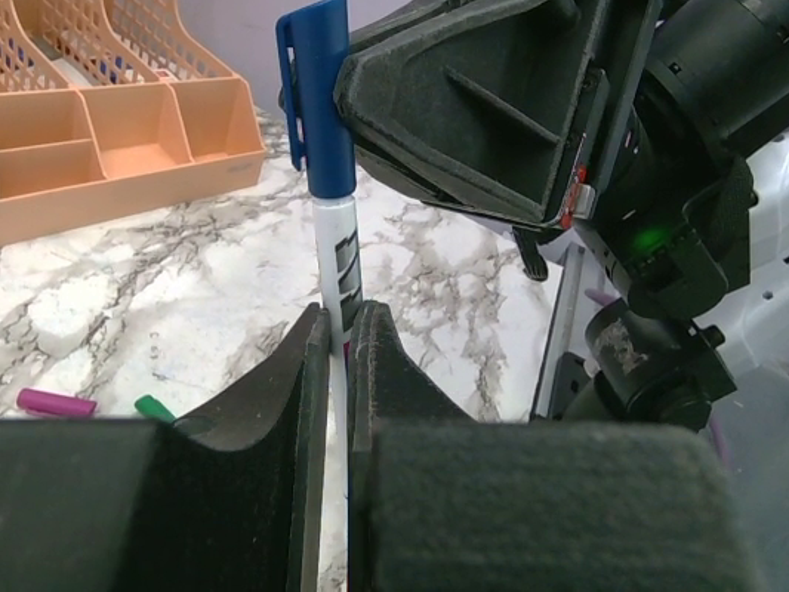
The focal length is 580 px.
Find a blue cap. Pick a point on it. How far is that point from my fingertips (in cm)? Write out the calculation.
Where the fingertips would meet: at (344, 316), depth: about 14.9 cm
Blue cap: at (313, 30), depth: about 11.4 cm
Ahead = object depth - fingertip depth = 11.4 - 14.9 = -3.5 cm
Right of the fingertips: about -0.5 cm
Down from the fingertips: about -6.1 cm
Distance = sqrt(ahead^2 + right^2 + down^2) = sqrt((-3.5)^2 + (-0.5)^2 + (-6.1)^2) = 7.1 cm
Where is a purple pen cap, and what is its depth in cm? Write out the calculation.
Location: (33, 400)
Opposite edges: (17, 398), (92, 413)
Size in pixels = sqrt((92 - 17)^2 + (413 - 398)^2) = 76 px
Real size: about 4.2 cm
Distance = focal length * real size / size in pixels = 580 * 4.2 / 76 = 32.1 cm
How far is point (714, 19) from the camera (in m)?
0.230
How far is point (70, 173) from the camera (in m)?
0.460
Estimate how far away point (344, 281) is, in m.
0.136
